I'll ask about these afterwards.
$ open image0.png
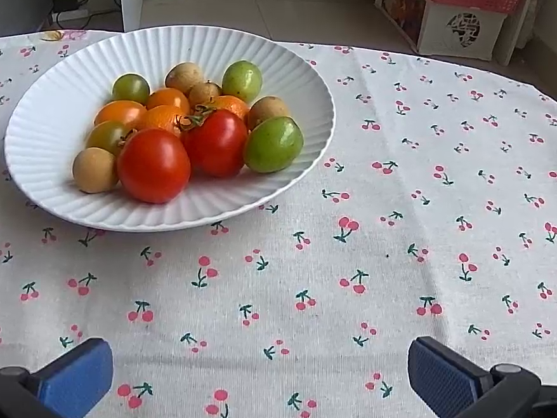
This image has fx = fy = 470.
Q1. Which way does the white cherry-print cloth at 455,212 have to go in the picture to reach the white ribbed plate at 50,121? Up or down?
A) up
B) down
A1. A

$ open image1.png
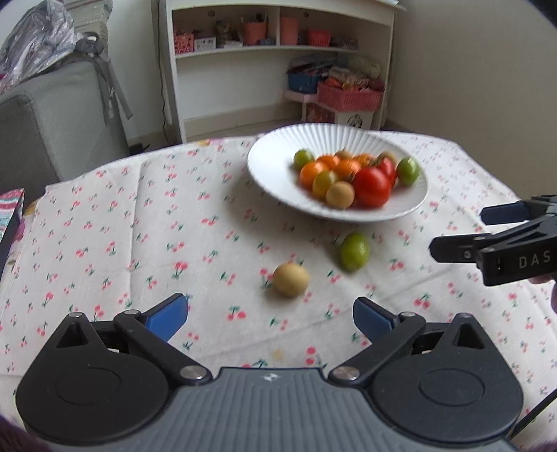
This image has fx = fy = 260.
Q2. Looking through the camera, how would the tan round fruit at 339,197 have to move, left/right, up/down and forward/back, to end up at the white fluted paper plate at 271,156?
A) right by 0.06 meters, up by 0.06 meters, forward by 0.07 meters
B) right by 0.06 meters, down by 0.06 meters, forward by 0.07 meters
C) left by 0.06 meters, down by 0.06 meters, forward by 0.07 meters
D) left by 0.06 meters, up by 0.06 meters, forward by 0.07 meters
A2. D

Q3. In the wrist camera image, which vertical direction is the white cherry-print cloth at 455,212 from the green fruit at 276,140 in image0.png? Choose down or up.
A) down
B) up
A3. A

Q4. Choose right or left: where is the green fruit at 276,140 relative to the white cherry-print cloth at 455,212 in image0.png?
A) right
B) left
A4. B

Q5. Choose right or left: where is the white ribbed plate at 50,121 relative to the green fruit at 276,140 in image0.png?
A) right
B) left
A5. B

